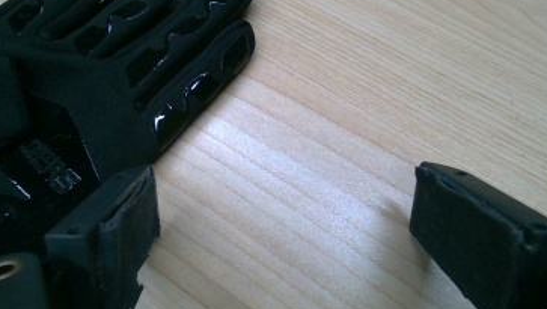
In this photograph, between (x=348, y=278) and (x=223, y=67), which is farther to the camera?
(x=223, y=67)

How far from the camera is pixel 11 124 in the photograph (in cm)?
9.9

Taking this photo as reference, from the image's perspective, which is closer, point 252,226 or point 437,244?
point 437,244

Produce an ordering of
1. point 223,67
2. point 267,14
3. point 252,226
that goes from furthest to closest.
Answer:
point 267,14, point 223,67, point 252,226

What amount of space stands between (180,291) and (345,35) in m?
0.124

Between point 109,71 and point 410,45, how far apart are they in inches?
4.94

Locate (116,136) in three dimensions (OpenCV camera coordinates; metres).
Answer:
(-0.052, -0.006, 0.106)

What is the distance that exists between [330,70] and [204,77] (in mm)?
53

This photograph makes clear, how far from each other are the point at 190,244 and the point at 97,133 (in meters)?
0.048

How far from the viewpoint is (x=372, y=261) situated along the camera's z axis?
4.01 inches

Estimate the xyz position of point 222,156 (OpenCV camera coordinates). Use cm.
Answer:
(-1.8, 0.1, 11.6)

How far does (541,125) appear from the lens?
13.0cm

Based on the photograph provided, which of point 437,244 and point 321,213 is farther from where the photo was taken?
point 321,213

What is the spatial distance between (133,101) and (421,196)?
0.096 metres

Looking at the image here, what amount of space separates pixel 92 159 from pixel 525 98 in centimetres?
16.4

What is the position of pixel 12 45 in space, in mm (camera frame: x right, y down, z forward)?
(-97, -40, 116)

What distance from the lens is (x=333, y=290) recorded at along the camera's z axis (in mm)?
97

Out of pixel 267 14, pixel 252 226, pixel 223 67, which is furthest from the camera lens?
pixel 267 14

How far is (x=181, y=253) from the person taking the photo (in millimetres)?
99

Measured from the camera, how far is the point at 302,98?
0.130 meters

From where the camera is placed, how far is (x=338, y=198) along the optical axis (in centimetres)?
11.1

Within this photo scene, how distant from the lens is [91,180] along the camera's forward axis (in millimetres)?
96

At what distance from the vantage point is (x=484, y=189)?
0.074 m
